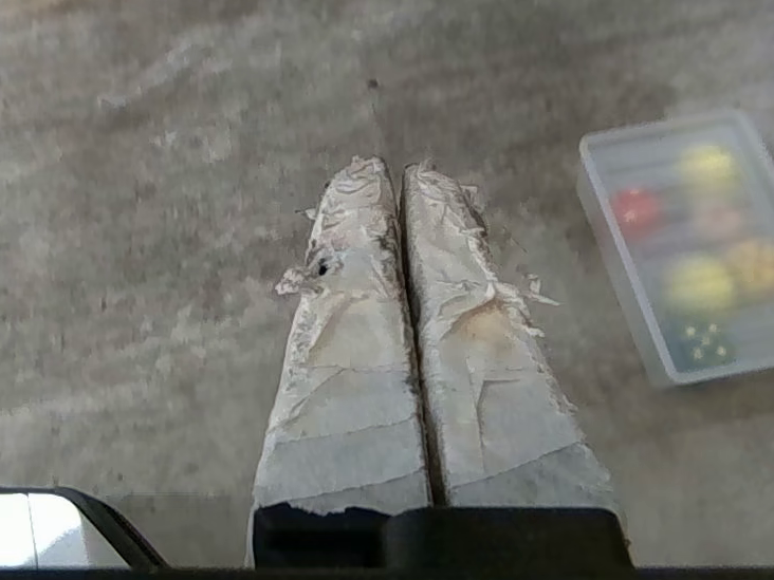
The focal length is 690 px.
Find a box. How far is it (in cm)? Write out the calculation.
Pixel: (614, 264)
Endpoints: (664, 120), (763, 370)
Apparent span = √((763 − 664)² + (370 − 120)²) = 269 px
Physical span ≈ 27.3 cm
Distance from the camera = focal length × physical span / apparent span = 690 × 27.3 / 269 = 70.0 cm
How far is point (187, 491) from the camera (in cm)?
67.3
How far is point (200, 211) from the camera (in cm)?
81.6
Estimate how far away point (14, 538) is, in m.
0.43
